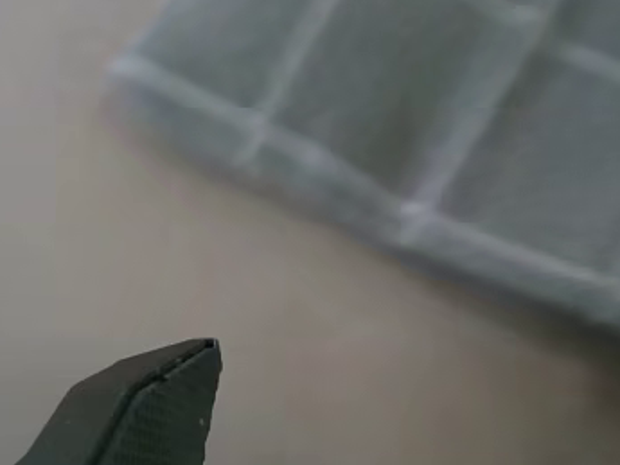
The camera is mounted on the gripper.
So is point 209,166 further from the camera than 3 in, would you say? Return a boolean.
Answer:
True
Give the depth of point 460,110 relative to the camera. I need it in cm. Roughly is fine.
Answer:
In this image, the depth of point 460,110 is roughly 15 cm.
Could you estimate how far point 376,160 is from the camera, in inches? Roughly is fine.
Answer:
From where the picture was taken, point 376,160 is about 6 in away.
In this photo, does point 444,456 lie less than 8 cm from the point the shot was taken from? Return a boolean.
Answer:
False
